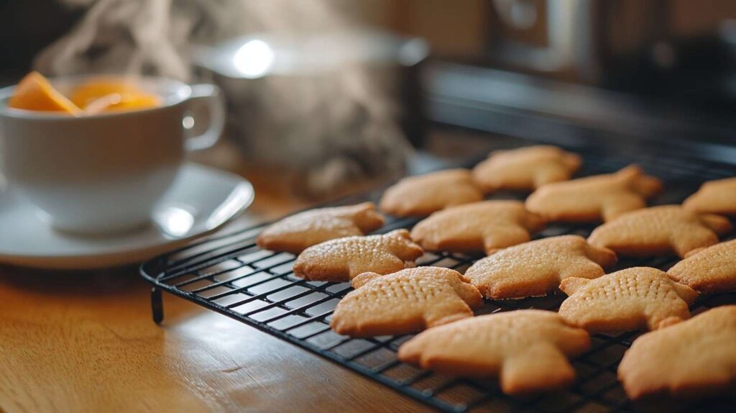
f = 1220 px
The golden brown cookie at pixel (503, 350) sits 44.5 cm from the camera.
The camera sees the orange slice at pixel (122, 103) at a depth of 62.5 cm.
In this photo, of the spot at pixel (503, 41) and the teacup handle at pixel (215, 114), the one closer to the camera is the teacup handle at pixel (215, 114).
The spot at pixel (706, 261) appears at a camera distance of 51.4 cm.
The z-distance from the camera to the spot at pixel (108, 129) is 59.5 cm.
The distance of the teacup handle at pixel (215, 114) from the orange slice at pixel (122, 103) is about 7.6 cm.
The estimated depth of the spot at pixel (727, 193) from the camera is 59.9 cm.
